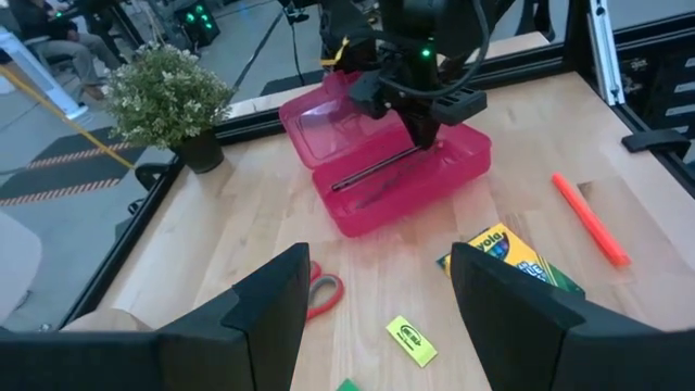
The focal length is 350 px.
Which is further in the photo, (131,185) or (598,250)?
(131,185)

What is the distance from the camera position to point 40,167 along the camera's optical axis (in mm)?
3349

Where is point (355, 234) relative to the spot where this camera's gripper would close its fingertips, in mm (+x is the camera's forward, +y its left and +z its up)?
(303, 4, -22)

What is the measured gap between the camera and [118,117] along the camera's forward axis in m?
0.532

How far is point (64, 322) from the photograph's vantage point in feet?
1.453

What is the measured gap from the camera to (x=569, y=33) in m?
0.530

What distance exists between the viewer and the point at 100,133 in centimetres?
345.4

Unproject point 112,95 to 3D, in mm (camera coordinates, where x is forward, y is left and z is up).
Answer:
(525, 359, 157)

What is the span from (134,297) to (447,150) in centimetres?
47.3

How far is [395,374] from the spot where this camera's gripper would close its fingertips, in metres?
0.244

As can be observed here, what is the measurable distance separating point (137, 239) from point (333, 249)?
0.344 meters

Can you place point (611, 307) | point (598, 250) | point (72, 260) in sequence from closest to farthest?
point (611, 307), point (598, 250), point (72, 260)

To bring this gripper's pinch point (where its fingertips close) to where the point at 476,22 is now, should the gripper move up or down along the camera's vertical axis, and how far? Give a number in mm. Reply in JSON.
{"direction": "up", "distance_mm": 172}

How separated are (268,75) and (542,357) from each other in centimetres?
325.9

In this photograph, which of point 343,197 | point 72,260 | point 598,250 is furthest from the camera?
point 72,260

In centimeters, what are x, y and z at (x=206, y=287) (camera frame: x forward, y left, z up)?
(44.7, 18.3, -11.3)

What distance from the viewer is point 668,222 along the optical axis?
33.9cm

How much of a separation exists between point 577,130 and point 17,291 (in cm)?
60.7

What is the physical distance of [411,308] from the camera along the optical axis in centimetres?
35.0

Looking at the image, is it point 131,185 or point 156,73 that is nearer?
point 156,73

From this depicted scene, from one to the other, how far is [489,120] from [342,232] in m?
0.286

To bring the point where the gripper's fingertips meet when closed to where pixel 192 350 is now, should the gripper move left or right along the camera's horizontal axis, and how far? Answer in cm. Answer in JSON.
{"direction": "left", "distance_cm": 3.0}

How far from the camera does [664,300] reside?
11.49 inches

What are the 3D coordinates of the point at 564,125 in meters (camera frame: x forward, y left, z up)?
(0.477, -0.293, 0.100)

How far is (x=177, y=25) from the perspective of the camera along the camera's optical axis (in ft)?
12.865

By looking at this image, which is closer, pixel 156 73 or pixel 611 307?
pixel 611 307

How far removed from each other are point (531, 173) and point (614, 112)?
16.1 cm
